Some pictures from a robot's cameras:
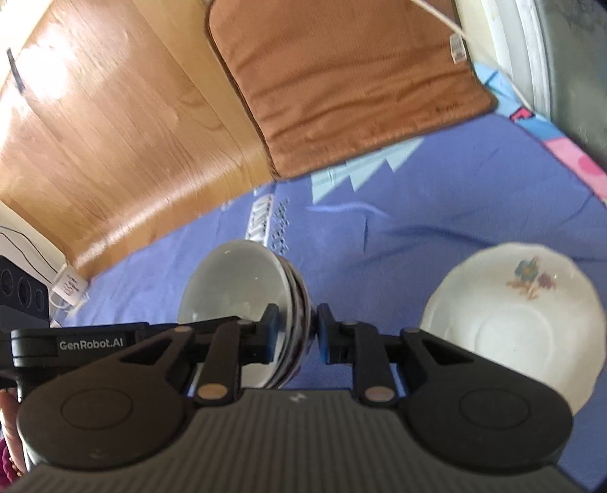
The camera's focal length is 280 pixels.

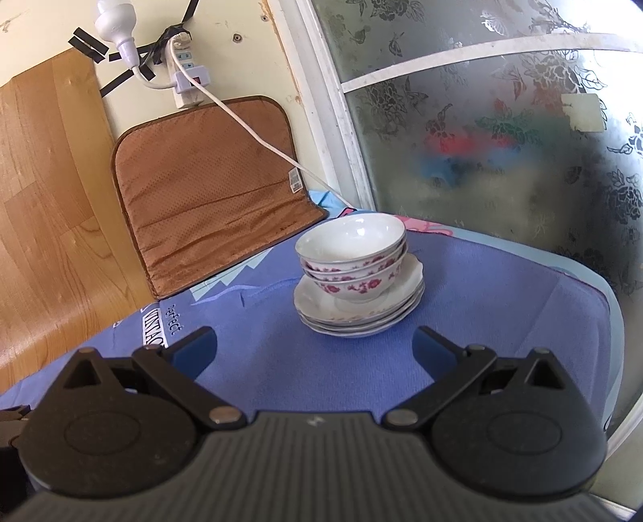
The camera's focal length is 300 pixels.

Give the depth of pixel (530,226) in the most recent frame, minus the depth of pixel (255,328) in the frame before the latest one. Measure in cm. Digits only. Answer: 28.3
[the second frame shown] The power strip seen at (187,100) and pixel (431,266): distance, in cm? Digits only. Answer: 48.3
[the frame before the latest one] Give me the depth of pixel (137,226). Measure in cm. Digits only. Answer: 54.9
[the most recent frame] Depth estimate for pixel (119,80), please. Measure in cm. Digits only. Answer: 39.5
